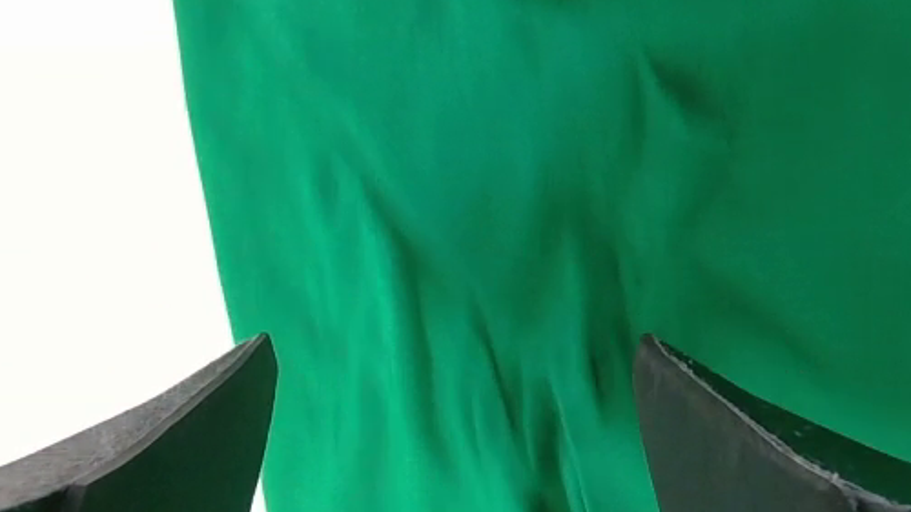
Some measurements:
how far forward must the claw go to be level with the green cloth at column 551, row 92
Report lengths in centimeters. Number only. 5.6
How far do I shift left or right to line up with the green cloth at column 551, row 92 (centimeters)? right 2.3
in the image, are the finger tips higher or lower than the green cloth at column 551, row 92 lower
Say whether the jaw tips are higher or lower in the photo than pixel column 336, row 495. higher
